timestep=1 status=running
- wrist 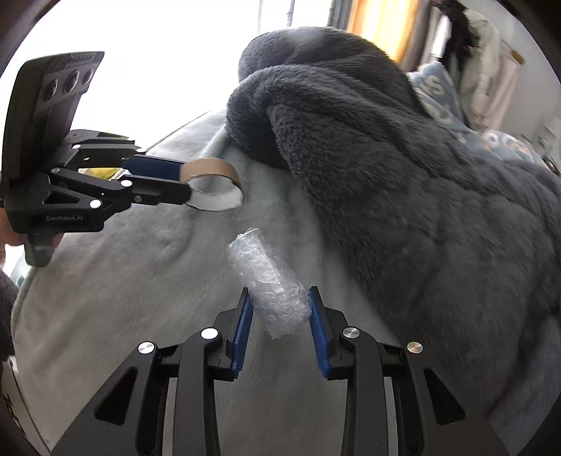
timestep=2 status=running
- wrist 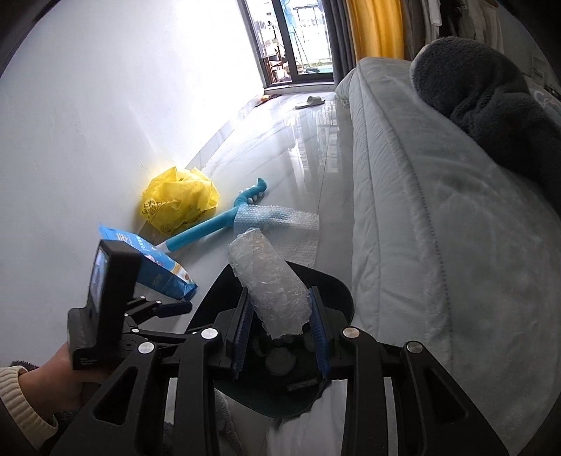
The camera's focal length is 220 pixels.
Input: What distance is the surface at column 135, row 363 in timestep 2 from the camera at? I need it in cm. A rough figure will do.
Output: 5
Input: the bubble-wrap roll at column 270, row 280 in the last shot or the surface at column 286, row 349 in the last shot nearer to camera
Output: bubble-wrap roll at column 270, row 280 in the last shot
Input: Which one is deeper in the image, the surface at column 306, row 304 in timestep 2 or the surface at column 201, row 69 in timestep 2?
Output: surface at column 201, row 69 in timestep 2
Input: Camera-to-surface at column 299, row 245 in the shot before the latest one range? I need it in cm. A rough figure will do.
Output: 18
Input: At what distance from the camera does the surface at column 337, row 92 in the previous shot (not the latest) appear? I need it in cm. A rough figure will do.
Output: 14
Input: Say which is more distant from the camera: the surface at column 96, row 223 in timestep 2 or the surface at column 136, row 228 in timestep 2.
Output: surface at column 136, row 228 in timestep 2
